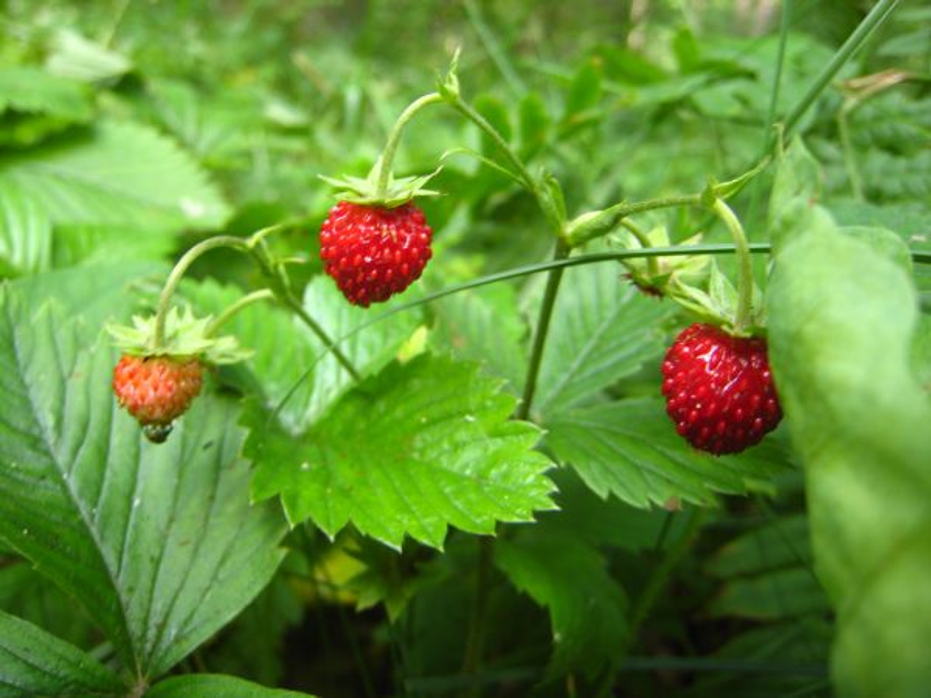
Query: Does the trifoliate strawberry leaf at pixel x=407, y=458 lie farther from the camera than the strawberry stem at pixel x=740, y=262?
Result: yes
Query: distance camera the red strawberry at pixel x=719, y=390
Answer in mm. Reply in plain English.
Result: Roughly 101 millimetres.
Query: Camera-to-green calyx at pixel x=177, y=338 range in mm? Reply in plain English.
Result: Depth: 119 millimetres.
